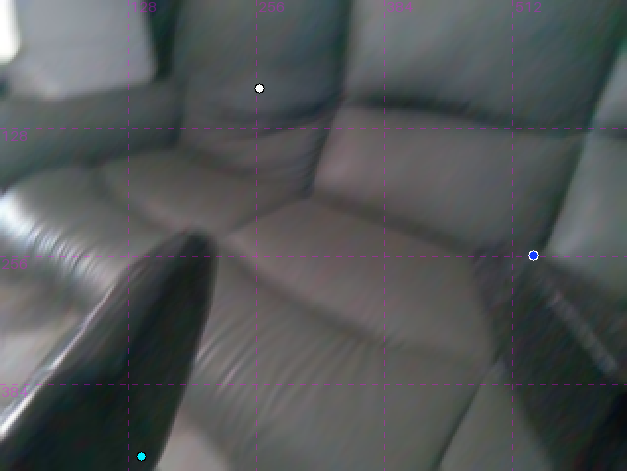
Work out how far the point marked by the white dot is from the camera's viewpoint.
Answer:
Estimated at 100.7 centimetres.
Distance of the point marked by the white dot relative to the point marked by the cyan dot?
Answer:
The distance is about 102.7 centimetres.
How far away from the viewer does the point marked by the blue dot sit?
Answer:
8.4 centimetres, roughly.
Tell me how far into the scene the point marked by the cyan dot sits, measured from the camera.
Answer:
The depth is 6.7 centimetres.
